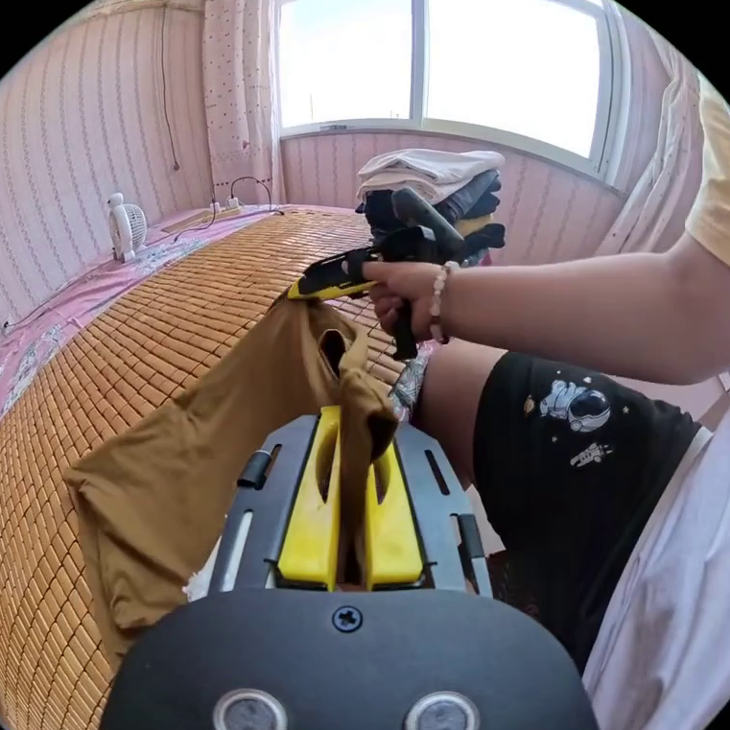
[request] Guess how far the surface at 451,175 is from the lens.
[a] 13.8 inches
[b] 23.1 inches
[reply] [b] 23.1 inches
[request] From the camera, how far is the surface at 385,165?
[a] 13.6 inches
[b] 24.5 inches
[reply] [b] 24.5 inches
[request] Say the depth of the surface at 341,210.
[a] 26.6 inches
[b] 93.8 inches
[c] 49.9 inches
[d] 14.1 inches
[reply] [c] 49.9 inches
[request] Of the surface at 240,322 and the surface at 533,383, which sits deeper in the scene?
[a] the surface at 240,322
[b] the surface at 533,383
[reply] [a] the surface at 240,322
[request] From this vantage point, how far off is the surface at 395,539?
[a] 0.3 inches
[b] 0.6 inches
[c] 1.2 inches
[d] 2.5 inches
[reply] [d] 2.5 inches
